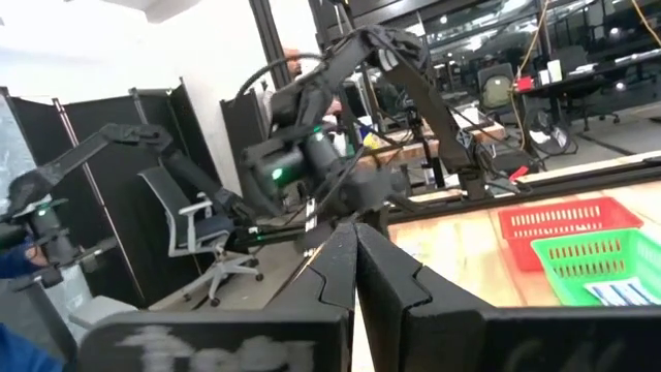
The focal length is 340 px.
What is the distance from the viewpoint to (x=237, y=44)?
3.558 metres

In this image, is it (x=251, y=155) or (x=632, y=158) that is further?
(x=632, y=158)

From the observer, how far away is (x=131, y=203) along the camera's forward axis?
2807 millimetres

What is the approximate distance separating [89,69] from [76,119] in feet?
2.174

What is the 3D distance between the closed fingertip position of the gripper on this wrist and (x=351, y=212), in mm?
334

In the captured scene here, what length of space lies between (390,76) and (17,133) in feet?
7.967

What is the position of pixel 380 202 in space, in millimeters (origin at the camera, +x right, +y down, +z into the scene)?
(69, 24, 455)

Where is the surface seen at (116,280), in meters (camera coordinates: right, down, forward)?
(-1.596, 0.721, 2.498)

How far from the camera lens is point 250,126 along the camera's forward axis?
365.5cm

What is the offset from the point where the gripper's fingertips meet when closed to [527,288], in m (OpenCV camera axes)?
(0.247, 0.118, 0.326)

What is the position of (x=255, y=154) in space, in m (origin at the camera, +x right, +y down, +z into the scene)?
(-0.090, -0.036, 0.413)

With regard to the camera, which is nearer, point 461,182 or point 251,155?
point 251,155

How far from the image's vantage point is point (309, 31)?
3722mm

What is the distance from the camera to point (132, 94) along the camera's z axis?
3173mm

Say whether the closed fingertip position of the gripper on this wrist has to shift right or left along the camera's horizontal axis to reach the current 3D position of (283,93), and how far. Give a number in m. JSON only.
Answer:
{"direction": "left", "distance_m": 0.071}

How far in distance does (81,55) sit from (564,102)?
4.971 m

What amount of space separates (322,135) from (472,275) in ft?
0.994

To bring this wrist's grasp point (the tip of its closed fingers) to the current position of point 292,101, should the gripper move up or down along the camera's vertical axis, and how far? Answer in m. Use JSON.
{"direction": "up", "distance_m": 0.126}

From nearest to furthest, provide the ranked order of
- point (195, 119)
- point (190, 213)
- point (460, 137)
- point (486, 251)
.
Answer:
point (486, 251) → point (460, 137) → point (190, 213) → point (195, 119)

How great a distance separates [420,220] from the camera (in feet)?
2.535

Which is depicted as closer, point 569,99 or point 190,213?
point 190,213

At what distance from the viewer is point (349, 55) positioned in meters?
0.502

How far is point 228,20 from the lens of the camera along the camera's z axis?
3.532 meters

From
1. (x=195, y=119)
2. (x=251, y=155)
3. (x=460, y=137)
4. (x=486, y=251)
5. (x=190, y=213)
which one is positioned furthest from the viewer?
(x=195, y=119)

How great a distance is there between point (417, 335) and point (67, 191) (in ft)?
9.723

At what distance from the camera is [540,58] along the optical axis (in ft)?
12.713

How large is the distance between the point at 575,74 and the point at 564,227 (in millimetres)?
4010
